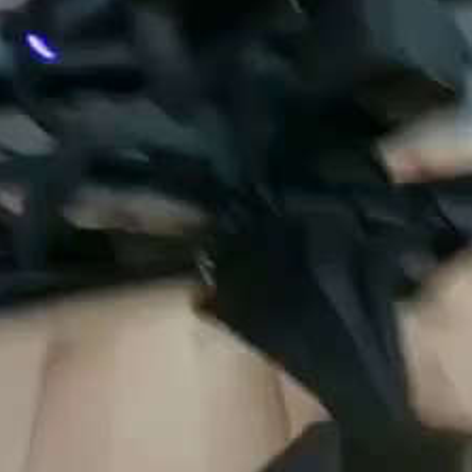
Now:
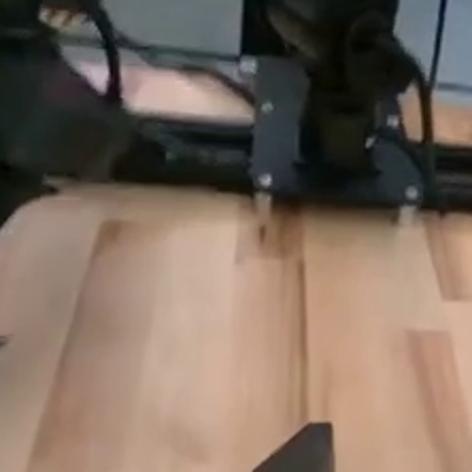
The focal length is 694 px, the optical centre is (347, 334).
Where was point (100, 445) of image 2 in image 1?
out of view
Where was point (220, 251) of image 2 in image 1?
[178, 342]
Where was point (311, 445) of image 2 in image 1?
on the gripper
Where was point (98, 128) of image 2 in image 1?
moved
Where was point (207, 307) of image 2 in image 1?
[173, 400]
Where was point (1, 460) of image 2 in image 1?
out of view
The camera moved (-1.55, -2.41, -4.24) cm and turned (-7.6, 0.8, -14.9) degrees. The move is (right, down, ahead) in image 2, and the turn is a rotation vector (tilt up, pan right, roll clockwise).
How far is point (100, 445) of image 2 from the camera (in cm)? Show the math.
In image 1: out of view, so can't triangulate
Depth ≈ 34.7 cm
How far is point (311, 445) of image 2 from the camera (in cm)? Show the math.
In image 1: it moves with the camera, so can't triangulate
Depth ≈ 9.3 cm
